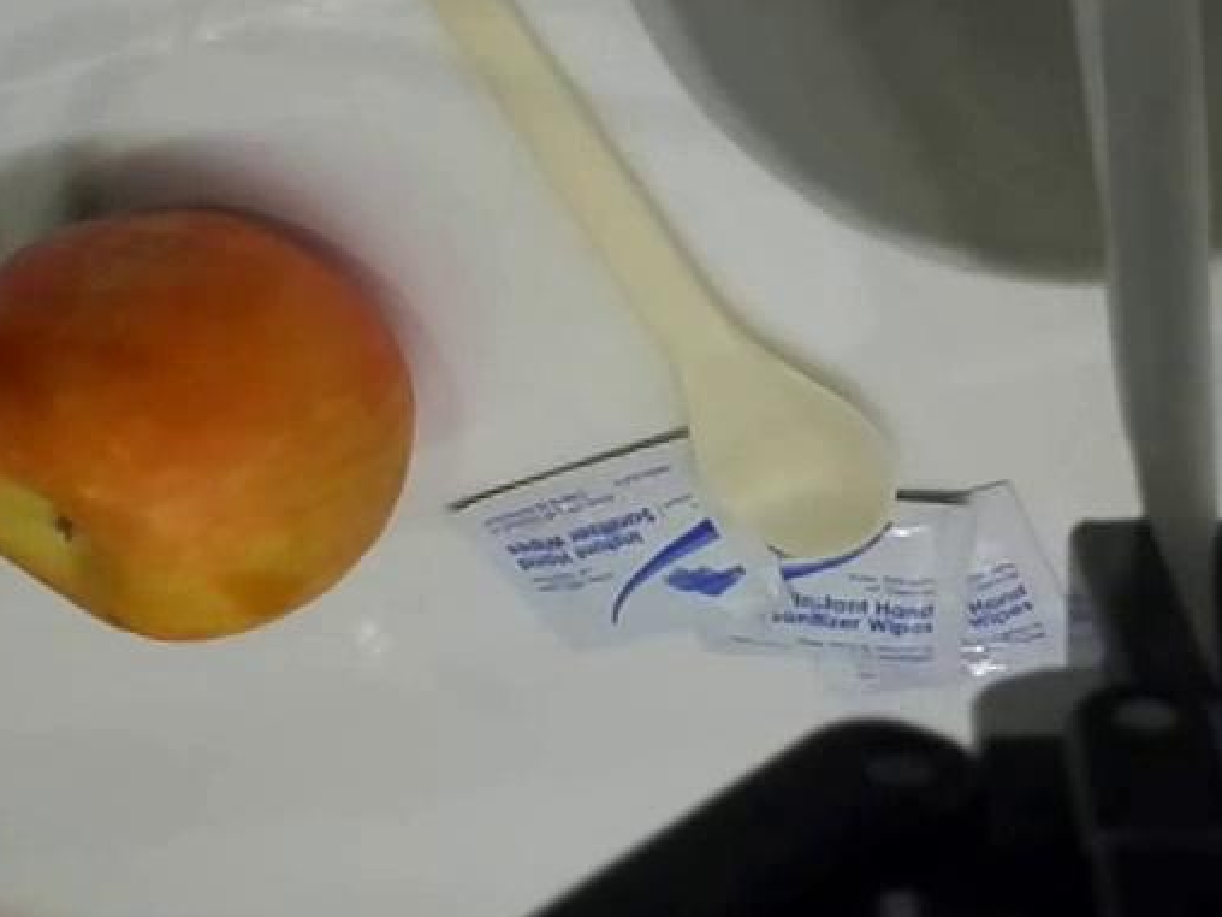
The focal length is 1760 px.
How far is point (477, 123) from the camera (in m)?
0.292
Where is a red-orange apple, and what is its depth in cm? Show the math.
Position in the image: (171, 381)
Edges: (63, 593), (287, 233)
Span in pixels = sqrt((287 - 63)^2 + (593 - 233)^2) = 424 px
Real span ≈ 7.2 cm
Distance from the camera = focal length * real span / span in pixels = 1760 * 7.2 / 424 = 29.9 cm
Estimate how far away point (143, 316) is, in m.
0.275
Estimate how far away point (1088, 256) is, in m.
0.175
